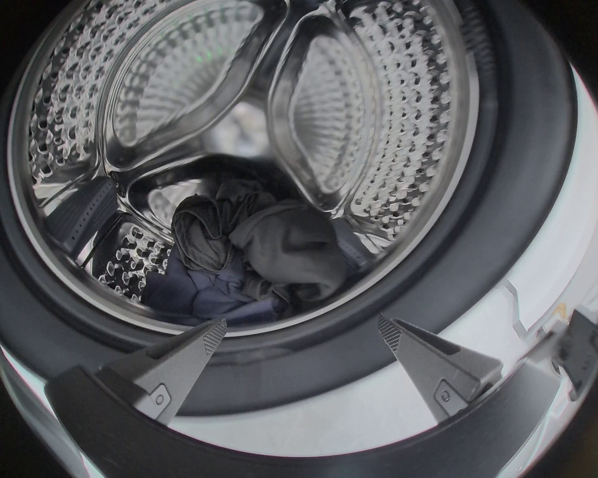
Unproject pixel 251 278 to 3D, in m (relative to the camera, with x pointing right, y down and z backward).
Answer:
(-0.047, 0.040, -0.155)

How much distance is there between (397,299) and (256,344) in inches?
5.16

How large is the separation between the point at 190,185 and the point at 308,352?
28.6 centimetres

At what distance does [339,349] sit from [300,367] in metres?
0.037

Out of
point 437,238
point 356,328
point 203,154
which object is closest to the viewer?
point 437,238

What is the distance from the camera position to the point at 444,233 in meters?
0.098

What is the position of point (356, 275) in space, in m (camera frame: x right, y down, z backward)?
(0.058, 0.038, -0.157)

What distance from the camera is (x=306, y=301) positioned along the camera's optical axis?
0.525 ft

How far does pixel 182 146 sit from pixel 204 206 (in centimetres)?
13.5

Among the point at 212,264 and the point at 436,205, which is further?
the point at 212,264

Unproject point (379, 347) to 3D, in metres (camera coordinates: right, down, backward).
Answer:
(0.067, 0.090, -0.110)

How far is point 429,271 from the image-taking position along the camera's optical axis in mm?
106

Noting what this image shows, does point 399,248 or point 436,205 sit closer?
point 436,205

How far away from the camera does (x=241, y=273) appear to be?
16.0cm

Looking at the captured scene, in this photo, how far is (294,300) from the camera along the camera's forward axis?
0.537 feet

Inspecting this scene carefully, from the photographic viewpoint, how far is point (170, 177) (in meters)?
0.213

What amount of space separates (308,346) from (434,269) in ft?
0.408

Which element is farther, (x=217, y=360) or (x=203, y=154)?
(x=203, y=154)

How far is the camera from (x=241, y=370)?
0.109 metres

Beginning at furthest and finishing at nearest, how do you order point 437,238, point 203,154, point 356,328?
1. point 203,154
2. point 356,328
3. point 437,238

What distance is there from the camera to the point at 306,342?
132 millimetres

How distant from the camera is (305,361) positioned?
0.121 meters

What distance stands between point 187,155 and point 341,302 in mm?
285
